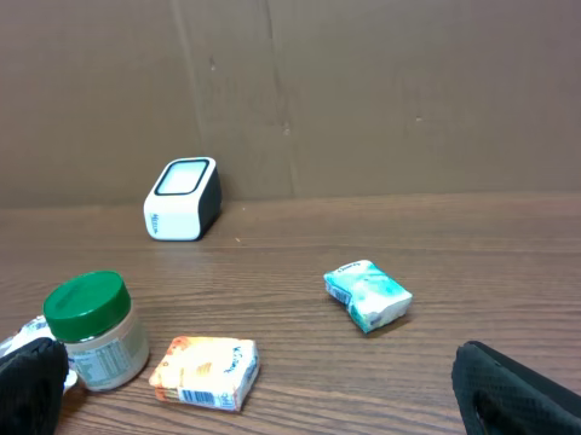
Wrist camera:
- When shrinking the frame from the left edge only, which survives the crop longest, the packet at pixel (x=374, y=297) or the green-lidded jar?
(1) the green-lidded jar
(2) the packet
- 2
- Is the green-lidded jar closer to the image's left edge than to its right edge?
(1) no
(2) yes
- 2
